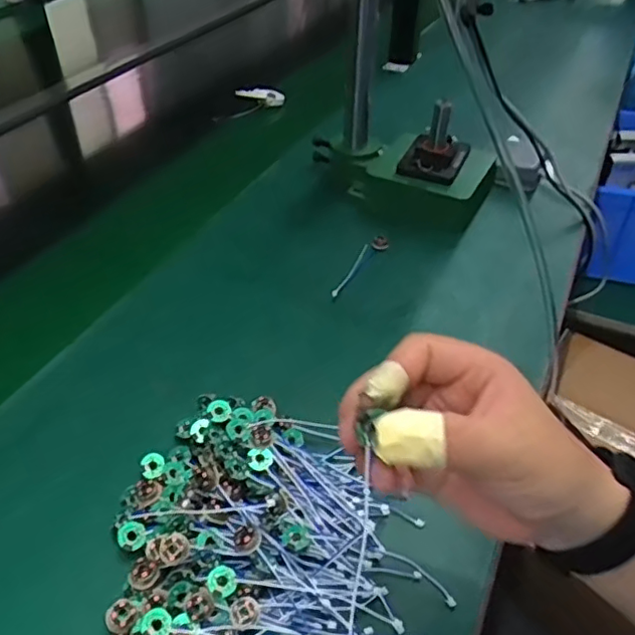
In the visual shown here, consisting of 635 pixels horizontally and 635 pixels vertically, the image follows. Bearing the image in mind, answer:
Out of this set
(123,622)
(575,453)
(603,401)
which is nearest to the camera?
(575,453)

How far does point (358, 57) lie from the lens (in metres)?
0.680

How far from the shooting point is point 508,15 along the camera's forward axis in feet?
4.928

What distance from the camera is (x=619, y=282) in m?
1.061

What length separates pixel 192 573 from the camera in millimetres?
370

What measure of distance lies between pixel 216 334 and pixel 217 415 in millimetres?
145

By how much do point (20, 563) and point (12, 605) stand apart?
0.025m

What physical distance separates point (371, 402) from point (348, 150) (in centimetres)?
54.5

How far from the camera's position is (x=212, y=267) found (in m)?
0.644

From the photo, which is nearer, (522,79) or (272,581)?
(272,581)

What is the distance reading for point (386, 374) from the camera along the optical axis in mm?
273

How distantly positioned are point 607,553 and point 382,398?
14.6cm

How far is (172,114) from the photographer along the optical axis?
2587 mm

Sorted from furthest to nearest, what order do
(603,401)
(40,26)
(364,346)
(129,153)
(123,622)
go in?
(129,153)
(40,26)
(603,401)
(364,346)
(123,622)

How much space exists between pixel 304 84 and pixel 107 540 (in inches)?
34.02

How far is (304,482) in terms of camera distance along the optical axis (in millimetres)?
418

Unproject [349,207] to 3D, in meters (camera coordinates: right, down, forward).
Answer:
(0.038, -0.131, 0.716)

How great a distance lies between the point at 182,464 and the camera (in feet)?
1.413

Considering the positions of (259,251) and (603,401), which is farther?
(603,401)

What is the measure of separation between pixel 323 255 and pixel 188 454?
278 mm

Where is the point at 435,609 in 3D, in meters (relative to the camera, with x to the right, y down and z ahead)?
(0.073, 0.180, 0.372)

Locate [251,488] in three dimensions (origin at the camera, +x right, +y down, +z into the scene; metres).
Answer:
(-0.044, 0.115, 0.405)

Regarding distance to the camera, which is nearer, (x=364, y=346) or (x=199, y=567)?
(x=199, y=567)
